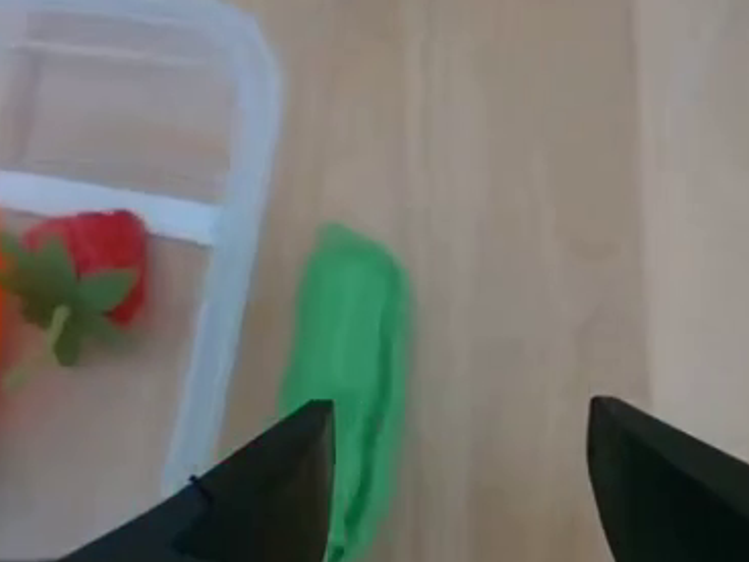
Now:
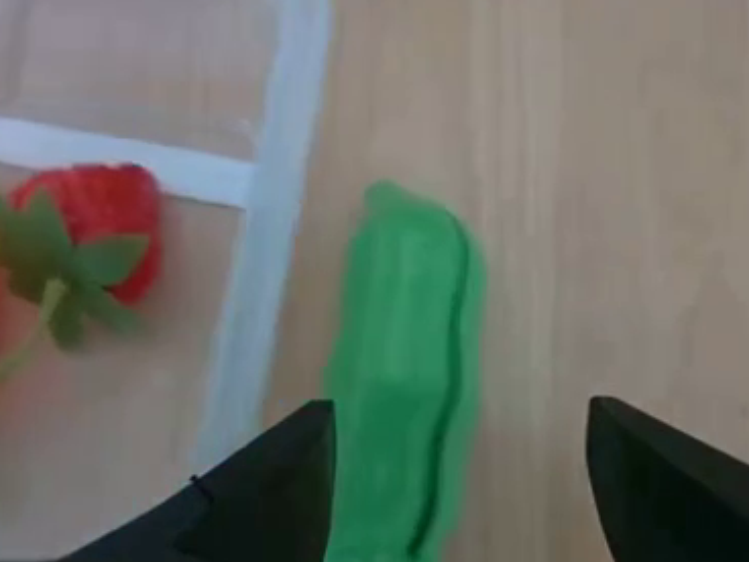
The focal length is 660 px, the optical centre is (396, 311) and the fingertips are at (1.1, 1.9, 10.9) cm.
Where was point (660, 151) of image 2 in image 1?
[557, 191]
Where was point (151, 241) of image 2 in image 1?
[140, 273]
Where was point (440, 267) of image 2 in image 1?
[375, 291]
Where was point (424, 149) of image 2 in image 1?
[364, 193]
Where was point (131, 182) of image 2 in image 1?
[124, 225]
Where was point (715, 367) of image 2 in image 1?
[602, 371]
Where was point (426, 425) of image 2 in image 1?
[361, 421]
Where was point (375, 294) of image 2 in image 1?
[318, 314]
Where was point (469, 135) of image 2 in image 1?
[401, 180]
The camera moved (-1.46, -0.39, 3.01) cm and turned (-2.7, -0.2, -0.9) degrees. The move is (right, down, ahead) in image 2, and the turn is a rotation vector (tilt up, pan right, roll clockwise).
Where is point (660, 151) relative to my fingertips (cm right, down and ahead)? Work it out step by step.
Same point in image 1: (557, 191)
Lens distortion: small
Without the rotation = (557, 191) rotated by (2.7, 0.2, 0.9) degrees = (563, 161)
Disparity in x = 563 - 660 = -97 px
Pixels from centre = 563 - 396 = 167 px
Depth = (focal length × move right - pixels from centre × move ahead) / disparity = (660 × (-1.46) - 167 × 3.01) / (-97) = (-963.6 - 502.67) / (-97) = -1466.27 / (-97) = 15.1 cm
Right of the camera = (x - centre x) × depth / focal length = (660 - 396) × 15.1 / 660 = 6.0 cm
Down from the camera = (y - centre y) × depth / focal length = (151 - 311) × 15.1 / 660 = -3.7 cm
From the fingertips = (right, down, depth) - fingertips = (6.0, -3.7, 15.1) - (1.1, 1.9, 10.9) = (4.9, -5.6, 4.2) cm
Between the fingers? no
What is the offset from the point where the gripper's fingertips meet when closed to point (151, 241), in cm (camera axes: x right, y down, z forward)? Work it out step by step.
Same point in image 1: (140, 273)
Lens distortion: small, but the parallax is too slight for a reliable depth
Estimated depth ≈ 13.9 cm
Right of the camera = (x - centre x) × depth / focal length = (151 - 396) × 13.9 / 660 = -5.2 cm
Down from the camera = (y - centre y) × depth / focal length = (241 - 311) × 13.9 / 660 = -1.5 cm
From the fingertips = (right, down, depth) - fingertips = (-5.2, -1.5, 13.9) - (1.1, 1.9, 10.9) = (-6.3, -3.4, 3.0) cm
Between the fingers? no
